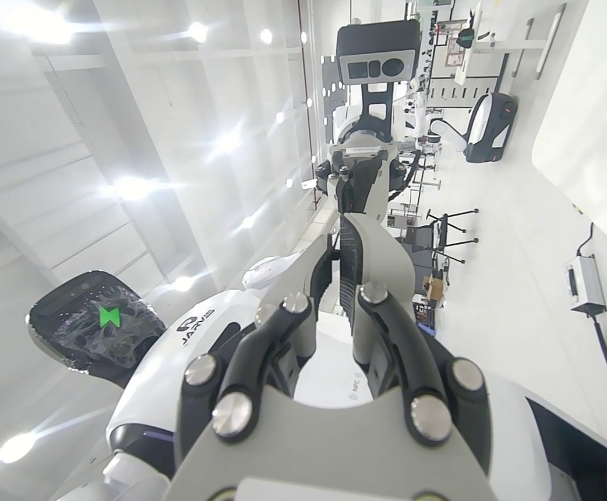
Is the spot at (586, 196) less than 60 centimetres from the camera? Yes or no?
Yes
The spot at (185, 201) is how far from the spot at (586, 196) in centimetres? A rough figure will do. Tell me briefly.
Around 480 centimetres, point to point.
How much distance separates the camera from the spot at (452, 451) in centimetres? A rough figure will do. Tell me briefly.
6 centimetres.
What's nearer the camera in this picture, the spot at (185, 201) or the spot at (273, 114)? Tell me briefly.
Looks like the spot at (185, 201).
